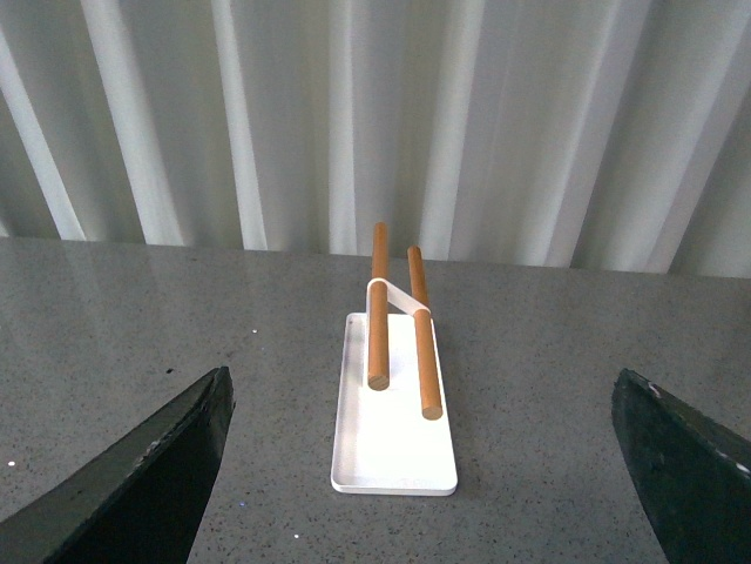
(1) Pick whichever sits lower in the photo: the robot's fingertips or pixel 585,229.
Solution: The robot's fingertips
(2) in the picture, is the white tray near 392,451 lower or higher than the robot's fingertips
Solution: Lower
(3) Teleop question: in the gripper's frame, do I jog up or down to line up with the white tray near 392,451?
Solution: Down
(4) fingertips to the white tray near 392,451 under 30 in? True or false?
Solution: True
